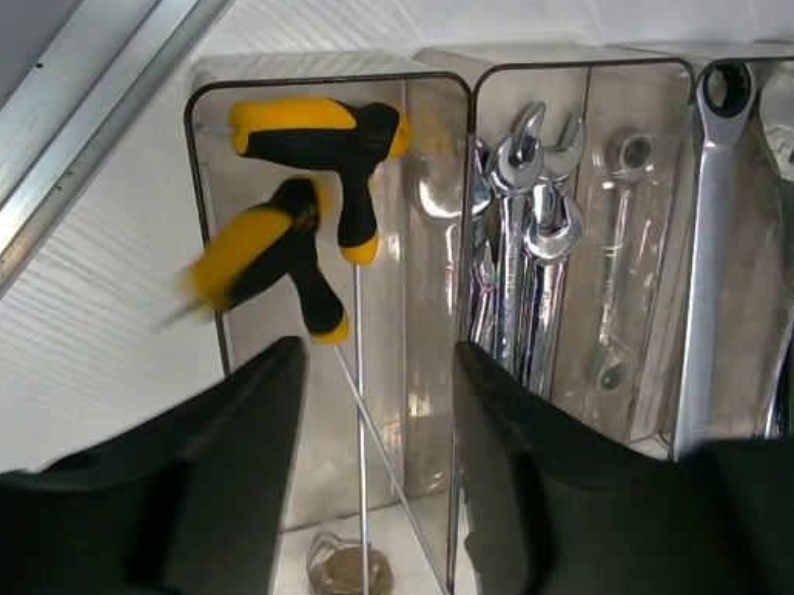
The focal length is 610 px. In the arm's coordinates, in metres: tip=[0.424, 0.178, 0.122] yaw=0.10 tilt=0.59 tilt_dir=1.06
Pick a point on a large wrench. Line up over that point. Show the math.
Large wrench: at (725, 88)
Where the gripper would land: (346, 302)
Offset right in the image ~ 0.183 m
Offset up in the image ~ 0.050 m
Image right, in the arm's axes = (cos(yaw), sin(yaw)) = (cos(0.10), sin(0.10)) = (0.995, 0.100)
Image up, in the arm's axes = (-sin(yaw), cos(yaw)) = (-0.100, 0.995)
Move = offset right * image right + offset up * image up = 0.183 * (0.995, 0.100) + 0.050 * (-0.100, 0.995) = (0.177, 0.068) m
Goal = tip + move = (0.424, 0.178) + (0.177, 0.068) = (0.601, 0.246) m
Distance to move = sqrt(0.177**2 + 0.068**2) = 0.190 m
Lined up to begin with (within 0.02 m)? 0.190 >= 0.02, so no
